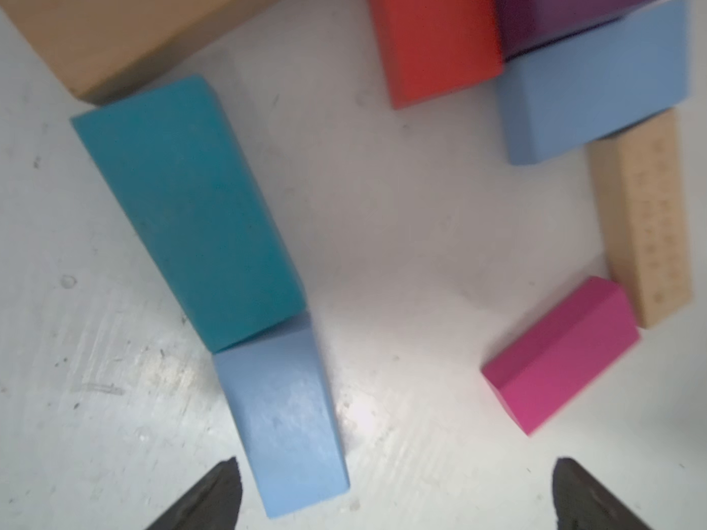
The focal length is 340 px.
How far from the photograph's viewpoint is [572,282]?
137mm

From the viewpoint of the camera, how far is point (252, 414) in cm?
10.3

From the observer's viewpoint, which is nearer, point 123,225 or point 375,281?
point 123,225

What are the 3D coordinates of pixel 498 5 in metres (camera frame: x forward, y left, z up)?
(0.088, -0.038, 0.064)

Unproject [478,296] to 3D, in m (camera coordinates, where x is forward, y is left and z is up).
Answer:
(0.129, -0.048, -0.011)

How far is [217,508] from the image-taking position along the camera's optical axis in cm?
8.0

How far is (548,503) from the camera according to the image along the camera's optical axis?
166 millimetres

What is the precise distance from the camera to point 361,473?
0.137 metres

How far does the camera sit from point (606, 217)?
5.01 inches

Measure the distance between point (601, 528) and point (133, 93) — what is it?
0.142m

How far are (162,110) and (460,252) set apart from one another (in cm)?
9.7

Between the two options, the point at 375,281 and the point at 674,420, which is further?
the point at 674,420

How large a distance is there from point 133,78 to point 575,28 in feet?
0.364

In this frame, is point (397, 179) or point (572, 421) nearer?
point (397, 179)

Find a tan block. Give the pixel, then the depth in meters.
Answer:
(138, 18), 0.076 meters

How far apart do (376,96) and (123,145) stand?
0.219 feet

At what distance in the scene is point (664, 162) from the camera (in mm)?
116

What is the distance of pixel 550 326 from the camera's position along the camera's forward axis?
135 mm
